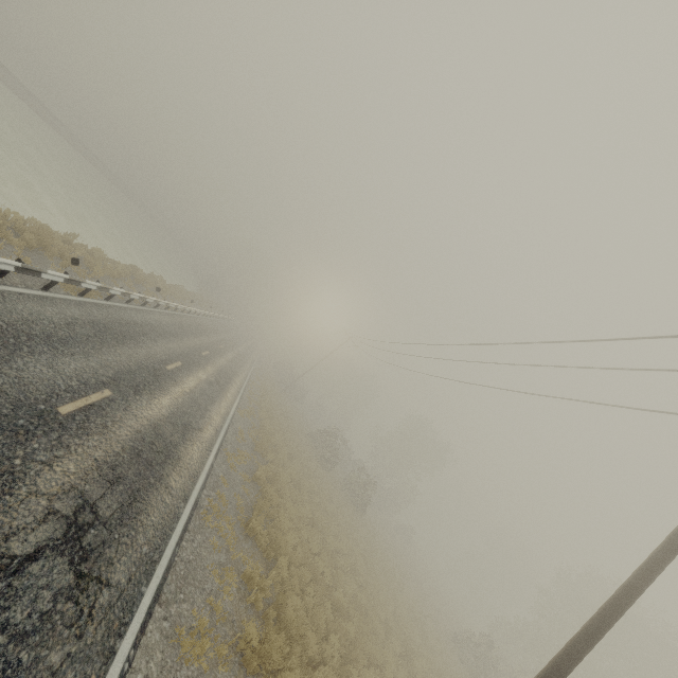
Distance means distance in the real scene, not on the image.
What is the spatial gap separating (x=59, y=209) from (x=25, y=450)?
21.6 metres

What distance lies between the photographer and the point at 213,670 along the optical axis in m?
6.16

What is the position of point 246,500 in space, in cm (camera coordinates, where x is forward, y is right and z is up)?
(1247, -341, -594)

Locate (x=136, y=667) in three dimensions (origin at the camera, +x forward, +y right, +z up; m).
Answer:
(5.00, -2.99, -4.85)

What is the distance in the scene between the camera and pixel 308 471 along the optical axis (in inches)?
949

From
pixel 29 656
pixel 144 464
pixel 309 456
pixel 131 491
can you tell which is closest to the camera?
pixel 29 656

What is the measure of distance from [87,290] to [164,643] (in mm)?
11599

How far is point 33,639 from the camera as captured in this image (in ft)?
13.2

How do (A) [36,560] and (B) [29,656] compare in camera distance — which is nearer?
(B) [29,656]

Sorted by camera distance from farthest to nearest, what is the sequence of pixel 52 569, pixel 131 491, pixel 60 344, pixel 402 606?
pixel 402 606 → pixel 60 344 → pixel 131 491 → pixel 52 569

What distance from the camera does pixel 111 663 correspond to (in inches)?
182

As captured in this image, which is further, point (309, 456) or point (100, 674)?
point (309, 456)

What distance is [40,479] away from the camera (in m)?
5.55

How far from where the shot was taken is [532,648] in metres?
28.7

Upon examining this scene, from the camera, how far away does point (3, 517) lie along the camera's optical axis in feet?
15.3

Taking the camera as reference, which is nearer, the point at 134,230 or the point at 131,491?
the point at 131,491

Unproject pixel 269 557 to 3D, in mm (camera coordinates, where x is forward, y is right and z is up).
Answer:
(10844, -2220, -6998)

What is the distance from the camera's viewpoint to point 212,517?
31.8ft
